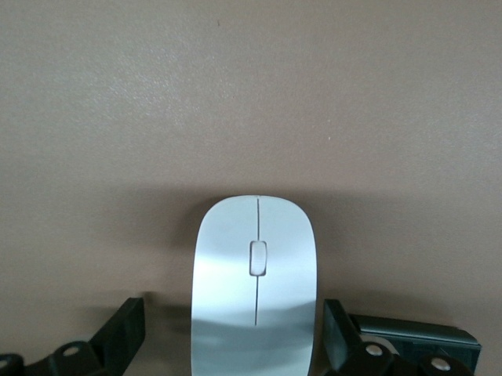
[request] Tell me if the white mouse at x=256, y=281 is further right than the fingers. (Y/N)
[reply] Y
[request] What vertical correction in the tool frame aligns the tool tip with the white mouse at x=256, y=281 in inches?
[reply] Up by 0.9 inches
